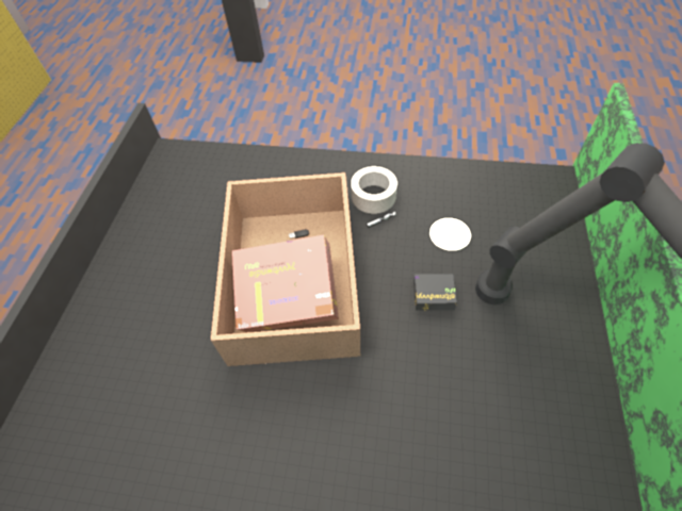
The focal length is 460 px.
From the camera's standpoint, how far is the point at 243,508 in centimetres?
76.3

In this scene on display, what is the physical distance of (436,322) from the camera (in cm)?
94.1

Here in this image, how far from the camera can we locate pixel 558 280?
3.229 ft

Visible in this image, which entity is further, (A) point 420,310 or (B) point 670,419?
(A) point 420,310

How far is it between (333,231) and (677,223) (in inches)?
26.44

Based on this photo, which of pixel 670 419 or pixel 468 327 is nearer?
pixel 670 419

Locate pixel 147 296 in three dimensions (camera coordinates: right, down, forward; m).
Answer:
(-0.419, 0.089, 1.005)

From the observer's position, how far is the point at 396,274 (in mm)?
1011

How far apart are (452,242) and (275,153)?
1.736ft

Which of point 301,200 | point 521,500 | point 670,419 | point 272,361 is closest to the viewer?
point 670,419

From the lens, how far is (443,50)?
8.573 feet

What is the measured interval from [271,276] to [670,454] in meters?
0.704

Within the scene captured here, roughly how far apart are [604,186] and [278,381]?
632mm

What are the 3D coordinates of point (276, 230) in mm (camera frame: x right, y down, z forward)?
(-151, -59, 1091)

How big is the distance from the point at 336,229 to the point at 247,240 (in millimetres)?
207

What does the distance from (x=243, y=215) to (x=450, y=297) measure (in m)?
0.517

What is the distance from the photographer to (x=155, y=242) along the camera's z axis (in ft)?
3.577

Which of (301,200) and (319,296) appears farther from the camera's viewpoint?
(301,200)

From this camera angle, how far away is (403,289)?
0.989m

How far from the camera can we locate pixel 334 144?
220.9cm

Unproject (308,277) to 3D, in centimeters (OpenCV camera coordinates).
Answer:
(-6.2, 4.2, 88.9)

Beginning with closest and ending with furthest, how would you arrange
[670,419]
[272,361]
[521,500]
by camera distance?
[670,419]
[521,500]
[272,361]

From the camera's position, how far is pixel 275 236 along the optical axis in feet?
3.544
